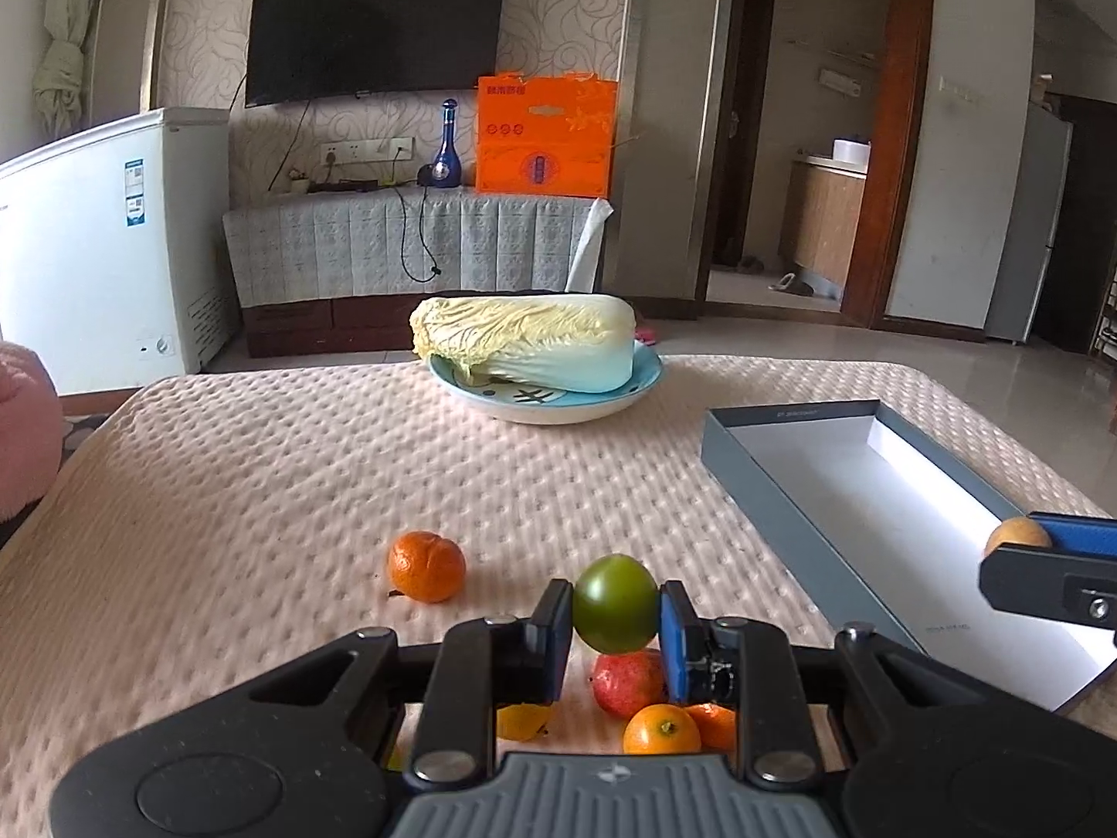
Question: Suppose a sound pulse were emitted from the camera. Which would it hit later, the mandarin at (426, 566) or the kiwi at (1017, 534)?
Answer: The mandarin

Question: Raising the minimum range of a depth filter until one of the napa cabbage at (525, 343) or the green round fruit at (615, 612) is dropped, which goes first?
Answer: The green round fruit

Question: To push the kiwi at (1017, 534) away from the napa cabbage at (525, 343), should I put my hand on the right or left side of the kiwi at (1017, 534), as seen from the camera?
Answer: Left

Question: If the kiwi at (1017, 534) were perfectly sharp in this shot, would any blur on the red fruit at (626, 682) come from it being behind the focus or in front of the focus?
Answer: Behind the focus

Question: If a pan meant to centre the kiwi at (1017, 534) went the wrong way, which edge of the view would the kiwi at (1017, 534) drift toward, left or right?
Answer: Right

